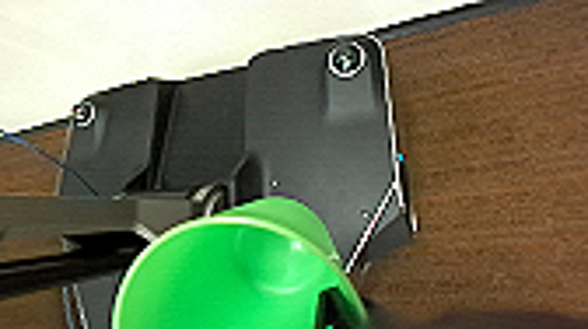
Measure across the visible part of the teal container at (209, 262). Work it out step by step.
True size ≈ 8.0 cm
Edge pixels: (134, 262), (337, 262)
Apparent size = 337 - 134 = 203 px
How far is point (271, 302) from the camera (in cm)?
17.8
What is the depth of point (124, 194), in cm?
48.7
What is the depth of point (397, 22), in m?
0.741
